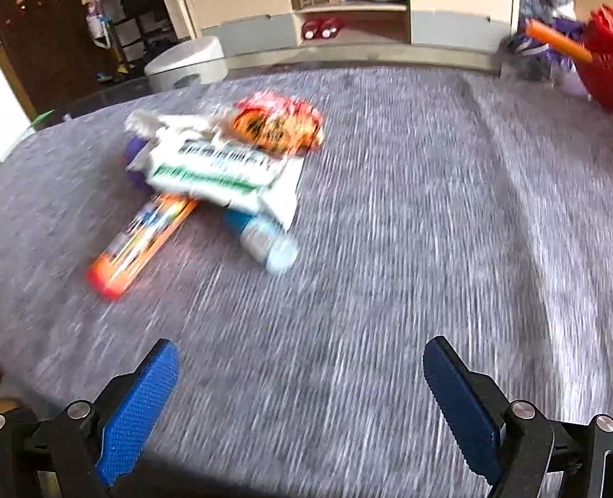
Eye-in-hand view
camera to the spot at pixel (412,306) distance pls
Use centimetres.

16.0 cm

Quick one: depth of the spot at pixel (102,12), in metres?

1.411 m

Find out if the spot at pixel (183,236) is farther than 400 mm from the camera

no

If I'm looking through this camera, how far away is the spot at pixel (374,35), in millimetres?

1266 mm

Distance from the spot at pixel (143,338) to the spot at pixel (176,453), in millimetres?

70 mm

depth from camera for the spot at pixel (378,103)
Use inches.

11.4 in

